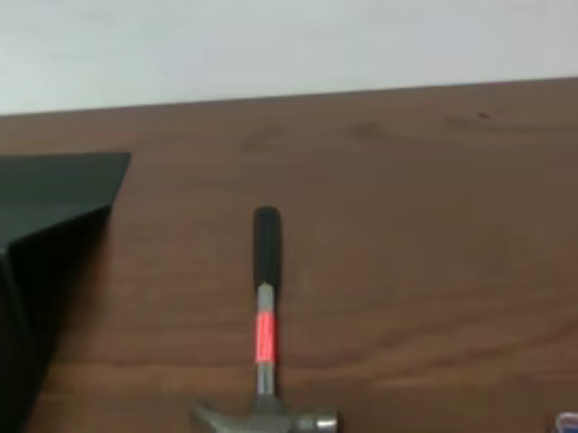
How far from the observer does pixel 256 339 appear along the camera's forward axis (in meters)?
0.354

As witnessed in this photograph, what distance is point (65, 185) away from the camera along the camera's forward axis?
48.7 centimetres

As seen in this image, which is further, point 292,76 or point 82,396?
point 292,76

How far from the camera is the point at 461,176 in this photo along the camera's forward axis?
0.488 m

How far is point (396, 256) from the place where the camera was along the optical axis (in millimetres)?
412

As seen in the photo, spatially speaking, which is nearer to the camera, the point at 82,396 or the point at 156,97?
the point at 82,396

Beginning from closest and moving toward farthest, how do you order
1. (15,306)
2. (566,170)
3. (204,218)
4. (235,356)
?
1. (15,306)
2. (235,356)
3. (204,218)
4. (566,170)

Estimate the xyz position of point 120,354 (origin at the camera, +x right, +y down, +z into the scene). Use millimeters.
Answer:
(-87, 71, 344)

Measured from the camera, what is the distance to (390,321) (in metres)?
0.364

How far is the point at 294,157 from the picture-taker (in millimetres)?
516

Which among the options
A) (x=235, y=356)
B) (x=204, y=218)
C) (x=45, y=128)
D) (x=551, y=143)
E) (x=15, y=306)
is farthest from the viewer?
(x=45, y=128)

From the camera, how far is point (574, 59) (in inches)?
24.29

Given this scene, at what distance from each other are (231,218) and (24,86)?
27.0 centimetres

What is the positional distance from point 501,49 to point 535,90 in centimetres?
4.6

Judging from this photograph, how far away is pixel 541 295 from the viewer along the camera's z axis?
38.0cm

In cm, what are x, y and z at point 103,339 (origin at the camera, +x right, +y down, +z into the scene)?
(-9.9, 6.6, 35.4)

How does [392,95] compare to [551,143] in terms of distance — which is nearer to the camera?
[551,143]

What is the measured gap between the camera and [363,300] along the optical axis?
379 millimetres

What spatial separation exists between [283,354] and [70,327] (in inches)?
4.64

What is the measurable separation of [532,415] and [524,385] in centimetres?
1.7

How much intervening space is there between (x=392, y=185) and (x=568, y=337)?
0.164 metres

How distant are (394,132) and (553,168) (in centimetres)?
11.8

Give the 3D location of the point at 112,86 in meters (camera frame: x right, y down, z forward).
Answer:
(-0.159, -0.117, 0.593)
